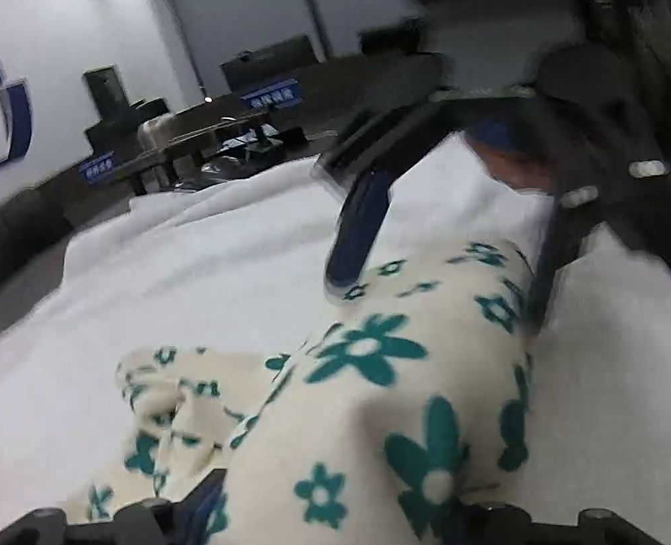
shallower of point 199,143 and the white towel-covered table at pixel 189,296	the white towel-covered table at pixel 189,296
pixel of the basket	can't see any basket
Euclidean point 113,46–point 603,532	4.5 m
